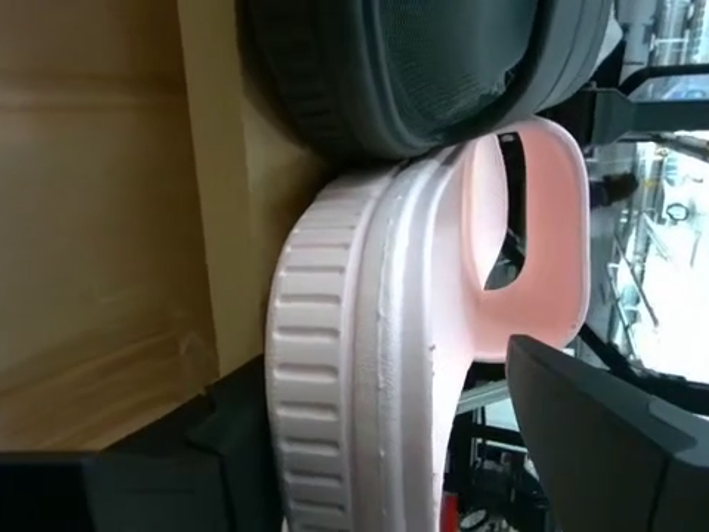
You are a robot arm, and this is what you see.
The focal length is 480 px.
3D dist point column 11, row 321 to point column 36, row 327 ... 0.6 cm
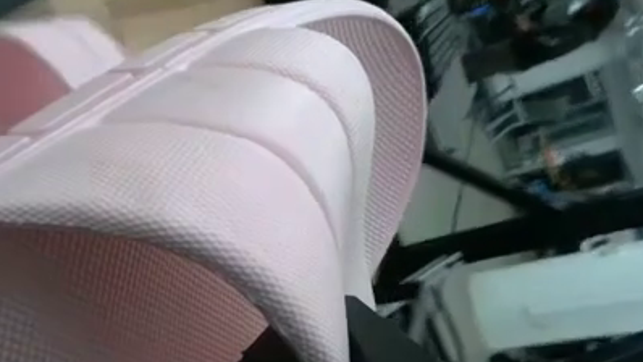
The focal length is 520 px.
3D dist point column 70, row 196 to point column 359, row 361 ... 4.9 cm
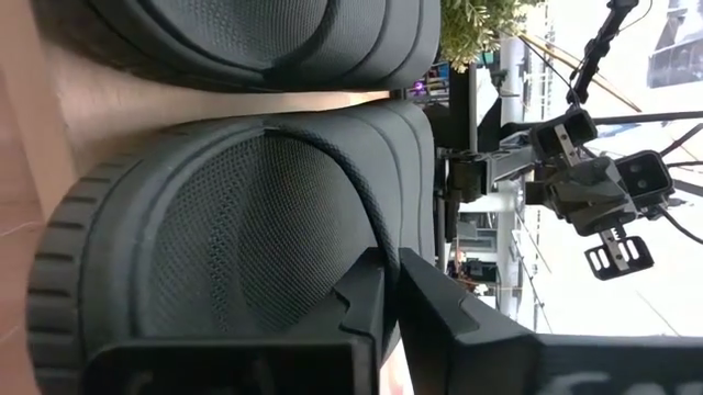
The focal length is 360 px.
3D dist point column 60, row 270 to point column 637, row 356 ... 8.9 cm
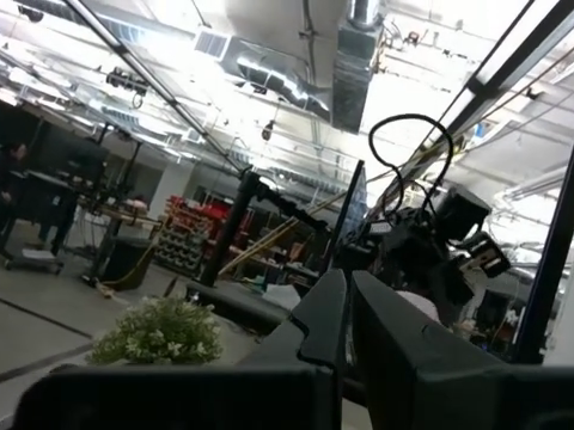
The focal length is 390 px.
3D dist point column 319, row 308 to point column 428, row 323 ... 2.1 cm
